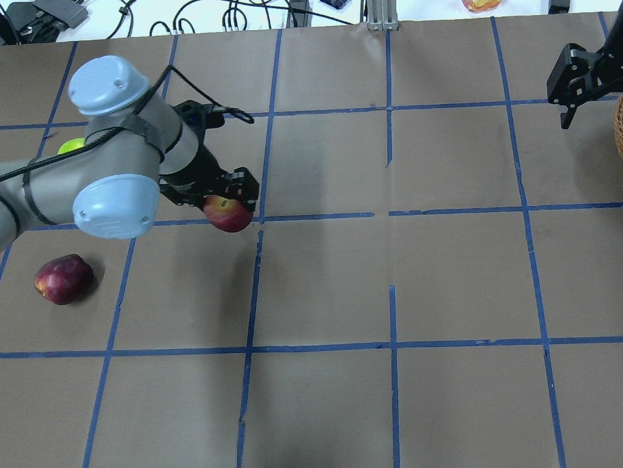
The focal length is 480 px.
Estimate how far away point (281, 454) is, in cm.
72.6
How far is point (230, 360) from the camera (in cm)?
78.9
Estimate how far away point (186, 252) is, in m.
0.872
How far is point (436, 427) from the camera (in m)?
0.727
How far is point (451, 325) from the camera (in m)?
0.794
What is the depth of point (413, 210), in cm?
88.4
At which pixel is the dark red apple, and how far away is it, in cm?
(65, 280), 79.5 cm
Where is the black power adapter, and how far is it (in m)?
(300, 11), 1.184 m
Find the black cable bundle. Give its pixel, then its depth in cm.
(293, 0), 121.1 cm
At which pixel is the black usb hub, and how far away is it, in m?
(42, 20), 1.228 m
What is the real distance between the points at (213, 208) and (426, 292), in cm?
38.0
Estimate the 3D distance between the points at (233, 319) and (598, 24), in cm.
96.5
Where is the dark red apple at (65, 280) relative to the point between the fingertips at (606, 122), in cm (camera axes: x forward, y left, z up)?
25.4, 78.2, -20.9
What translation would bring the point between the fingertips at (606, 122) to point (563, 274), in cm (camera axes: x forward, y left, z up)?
28.3, -5.9, -20.2
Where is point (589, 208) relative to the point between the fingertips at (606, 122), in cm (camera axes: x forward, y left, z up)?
32.3, -12.2, -8.8
